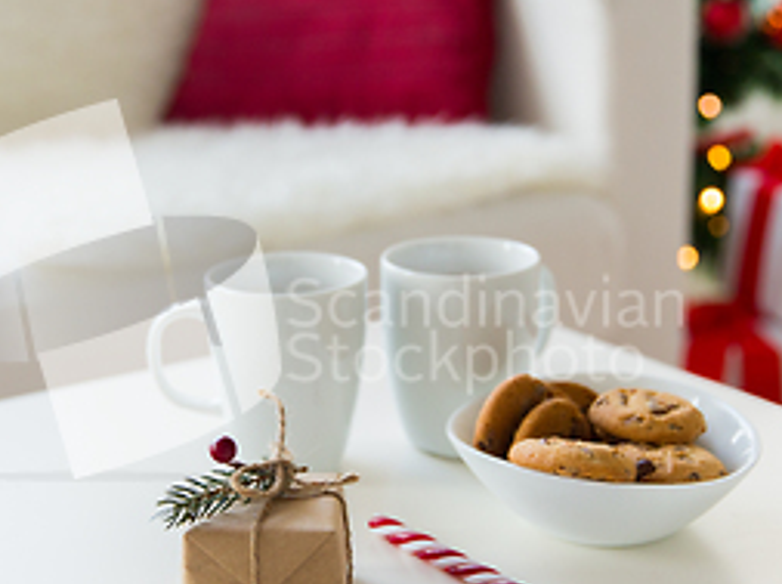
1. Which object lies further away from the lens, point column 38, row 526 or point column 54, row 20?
Point column 54, row 20
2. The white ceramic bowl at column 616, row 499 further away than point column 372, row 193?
No
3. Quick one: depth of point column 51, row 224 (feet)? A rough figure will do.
5 feet
